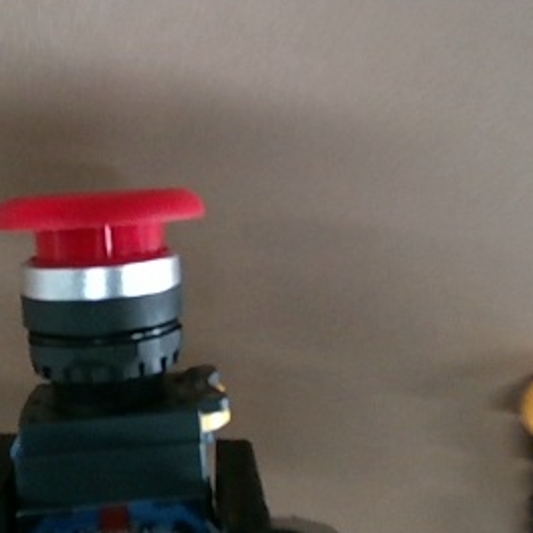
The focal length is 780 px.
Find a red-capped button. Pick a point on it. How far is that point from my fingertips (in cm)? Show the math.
Where the fingertips would meet: pixel (127, 485), depth ≈ 16.4 cm
Red-capped button: pixel (95, 227), depth ≈ 13.9 cm
Ahead = object depth - fingertip depth = 13.9 - 16.4 = -2.5 cm
Right of the fingertips ≈ -0.4 cm
Down from the fingertips ≈ -5.5 cm
Straight-line distance = √(ahead² + right² + down²) = √((-2.5)² + (-0.4)² + (-5.5)²) = 6.1 cm
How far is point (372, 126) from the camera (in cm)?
20.6
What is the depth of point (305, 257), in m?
0.21
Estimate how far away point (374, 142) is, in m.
0.21
